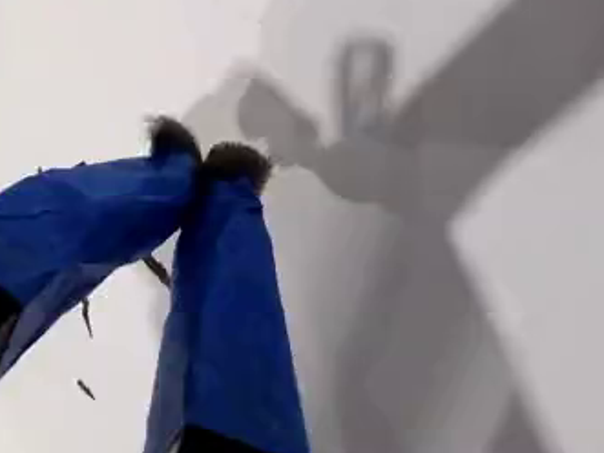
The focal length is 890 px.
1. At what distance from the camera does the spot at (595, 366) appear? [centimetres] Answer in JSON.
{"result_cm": 17.1}
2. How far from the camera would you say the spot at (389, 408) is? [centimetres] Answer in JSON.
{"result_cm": 19.2}
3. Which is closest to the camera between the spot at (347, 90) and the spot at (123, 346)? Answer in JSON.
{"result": "spot at (347, 90)"}
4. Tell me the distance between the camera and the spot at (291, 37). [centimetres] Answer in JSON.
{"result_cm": 18.9}
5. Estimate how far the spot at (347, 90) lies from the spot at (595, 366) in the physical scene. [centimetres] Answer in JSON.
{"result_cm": 7.0}
